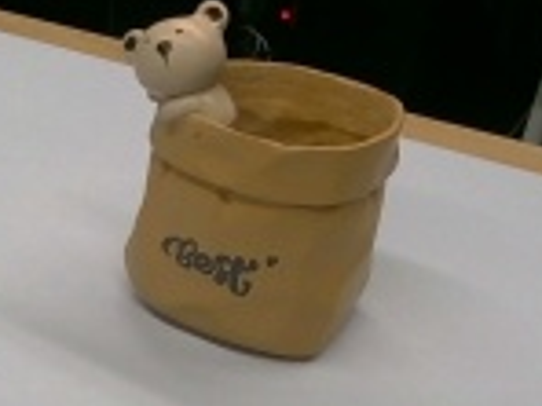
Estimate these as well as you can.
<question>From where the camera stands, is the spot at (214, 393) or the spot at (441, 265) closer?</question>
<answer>the spot at (214, 393)</answer>
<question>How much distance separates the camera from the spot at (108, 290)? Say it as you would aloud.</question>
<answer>two hundred eighty-six millimetres</answer>
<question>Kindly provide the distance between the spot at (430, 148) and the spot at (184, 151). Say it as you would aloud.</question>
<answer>two hundred thirty-four millimetres</answer>
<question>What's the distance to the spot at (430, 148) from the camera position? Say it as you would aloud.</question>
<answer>four hundred forty-six millimetres</answer>
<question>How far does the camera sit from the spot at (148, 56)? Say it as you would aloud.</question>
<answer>two hundred thirty-two millimetres</answer>
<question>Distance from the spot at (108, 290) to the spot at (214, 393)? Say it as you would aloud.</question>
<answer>sixty-five millimetres</answer>
